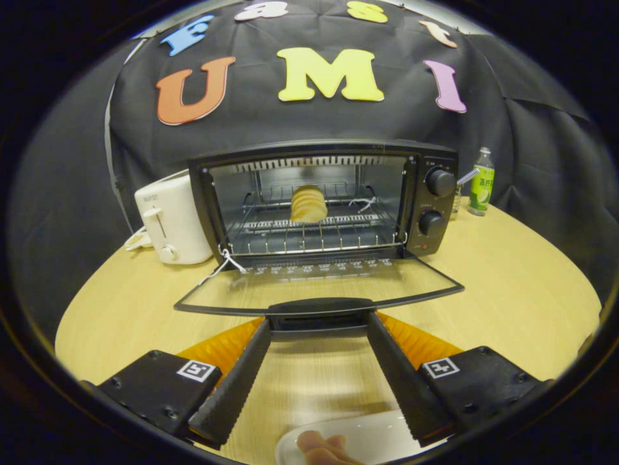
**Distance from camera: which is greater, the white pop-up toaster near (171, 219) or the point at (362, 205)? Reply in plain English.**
Given the white pop-up toaster near (171, 219) and the point at (362, 205), the farther one from the lens is the point at (362, 205).

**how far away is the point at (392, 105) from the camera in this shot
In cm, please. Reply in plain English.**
The depth of the point at (392, 105) is 54.0 cm.

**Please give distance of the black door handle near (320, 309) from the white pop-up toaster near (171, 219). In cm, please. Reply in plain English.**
The Euclidean distance from the black door handle near (320, 309) to the white pop-up toaster near (171, 219) measures 26.5 cm.

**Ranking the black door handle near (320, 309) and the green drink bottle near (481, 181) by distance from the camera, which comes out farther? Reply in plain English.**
Out of the black door handle near (320, 309) and the green drink bottle near (481, 181), the one further from the camera is the green drink bottle.

